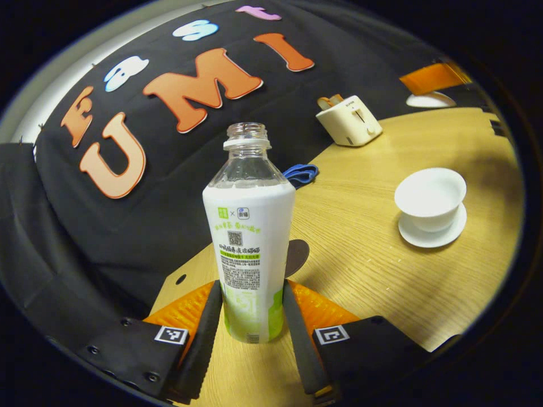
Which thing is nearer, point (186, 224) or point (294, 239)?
point (294, 239)

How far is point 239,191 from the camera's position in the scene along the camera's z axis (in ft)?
0.297

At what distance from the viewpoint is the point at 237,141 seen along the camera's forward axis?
0.101 metres

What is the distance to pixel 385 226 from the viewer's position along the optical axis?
206 millimetres

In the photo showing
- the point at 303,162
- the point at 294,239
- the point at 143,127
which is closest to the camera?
the point at 294,239

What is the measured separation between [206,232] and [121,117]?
60.4cm

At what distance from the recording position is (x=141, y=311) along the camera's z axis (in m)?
0.477

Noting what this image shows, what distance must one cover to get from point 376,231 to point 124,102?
85.1 centimetres

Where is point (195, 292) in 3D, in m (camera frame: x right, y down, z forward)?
(-0.053, 0.075, 0.109)

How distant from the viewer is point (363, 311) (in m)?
0.129

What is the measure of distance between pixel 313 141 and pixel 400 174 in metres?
0.466

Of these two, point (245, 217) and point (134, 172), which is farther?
point (134, 172)

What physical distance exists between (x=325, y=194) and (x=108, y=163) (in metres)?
0.727

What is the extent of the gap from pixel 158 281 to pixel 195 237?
30.9 cm

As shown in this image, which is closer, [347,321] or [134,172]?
[347,321]

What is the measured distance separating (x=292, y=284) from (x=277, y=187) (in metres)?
0.092

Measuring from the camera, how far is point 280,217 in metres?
0.100

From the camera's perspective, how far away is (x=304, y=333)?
0.070 meters

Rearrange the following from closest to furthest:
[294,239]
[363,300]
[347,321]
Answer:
[347,321] < [363,300] < [294,239]

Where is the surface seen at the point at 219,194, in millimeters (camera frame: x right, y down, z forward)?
(-28, -6, 93)

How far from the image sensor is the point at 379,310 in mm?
117

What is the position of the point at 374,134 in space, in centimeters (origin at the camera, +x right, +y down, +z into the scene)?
(33.5, -24.5, 47.0)

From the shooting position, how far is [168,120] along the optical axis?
46.9 cm
